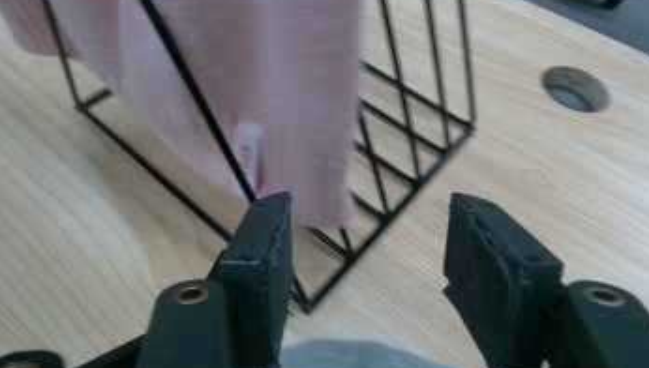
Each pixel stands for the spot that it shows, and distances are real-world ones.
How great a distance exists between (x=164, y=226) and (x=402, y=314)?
0.416 ft

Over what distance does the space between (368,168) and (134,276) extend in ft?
0.445

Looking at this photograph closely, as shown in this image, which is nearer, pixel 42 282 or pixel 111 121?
pixel 42 282

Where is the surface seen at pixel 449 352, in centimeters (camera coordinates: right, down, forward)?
(5.7, 7.6, 18.0)

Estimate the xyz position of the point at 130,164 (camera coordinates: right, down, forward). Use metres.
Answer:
(-0.109, -0.011, 0.231)

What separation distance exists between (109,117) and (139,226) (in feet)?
0.274

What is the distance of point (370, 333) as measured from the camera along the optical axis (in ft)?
0.600

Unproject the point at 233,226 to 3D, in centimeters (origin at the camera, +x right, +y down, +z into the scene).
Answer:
(-4.7, 2.2, 21.1)

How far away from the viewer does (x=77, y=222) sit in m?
0.208

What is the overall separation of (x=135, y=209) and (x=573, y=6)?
5.623 ft

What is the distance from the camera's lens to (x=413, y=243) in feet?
0.692

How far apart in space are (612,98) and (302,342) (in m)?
0.279

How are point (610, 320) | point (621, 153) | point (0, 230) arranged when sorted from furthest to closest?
point (621, 153) > point (0, 230) > point (610, 320)

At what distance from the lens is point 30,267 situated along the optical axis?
19.3 centimetres

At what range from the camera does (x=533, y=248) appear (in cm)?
7.5

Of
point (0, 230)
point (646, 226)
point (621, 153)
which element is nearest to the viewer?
point (0, 230)

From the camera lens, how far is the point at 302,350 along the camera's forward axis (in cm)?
17.1

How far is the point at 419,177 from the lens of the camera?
0.767 feet

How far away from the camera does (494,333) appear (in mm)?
78

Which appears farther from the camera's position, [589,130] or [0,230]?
[589,130]

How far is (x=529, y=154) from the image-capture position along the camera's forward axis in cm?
25.2

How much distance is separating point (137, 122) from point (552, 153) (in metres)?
0.258

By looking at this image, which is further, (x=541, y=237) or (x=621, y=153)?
(x=621, y=153)
